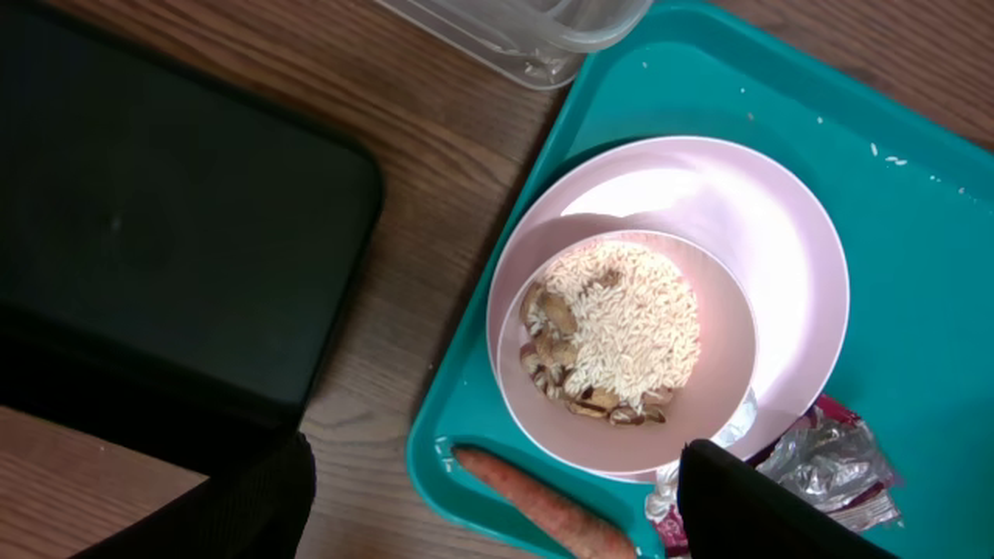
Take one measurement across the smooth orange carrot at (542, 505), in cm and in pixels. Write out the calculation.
Actual size ≈ 2.0 cm
Edges: (533, 521), (552, 489)
Size in the image = √((552 - 533)² + (521 - 489)²) = 37 px
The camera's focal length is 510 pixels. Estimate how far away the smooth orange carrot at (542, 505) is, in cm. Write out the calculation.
Depth = focal length × actual size / size in the image = 510 × 2.0 / 37 = 27.6 cm
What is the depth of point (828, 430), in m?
0.278
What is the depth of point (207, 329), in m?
0.275
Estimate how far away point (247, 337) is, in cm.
27.7
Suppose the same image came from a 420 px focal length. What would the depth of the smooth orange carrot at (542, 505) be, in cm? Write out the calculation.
Depth = focal length × actual size / size in the image = 420 × 2.0 / 37 = 22.7 cm
